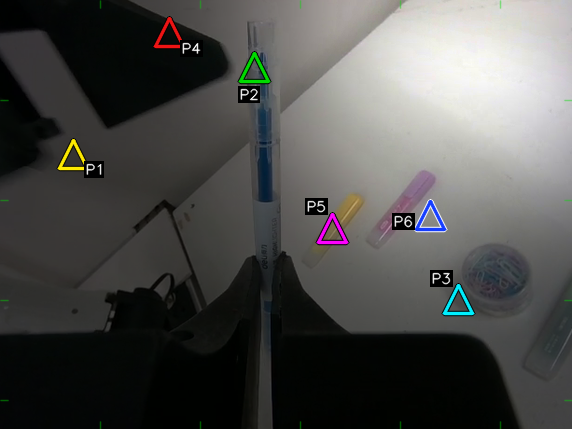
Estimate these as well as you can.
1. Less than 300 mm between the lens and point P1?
no
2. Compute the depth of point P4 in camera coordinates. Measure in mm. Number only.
147
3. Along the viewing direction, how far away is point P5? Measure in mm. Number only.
506
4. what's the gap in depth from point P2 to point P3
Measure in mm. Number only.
287
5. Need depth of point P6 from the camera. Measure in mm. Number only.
452
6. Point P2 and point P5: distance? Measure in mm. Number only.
413
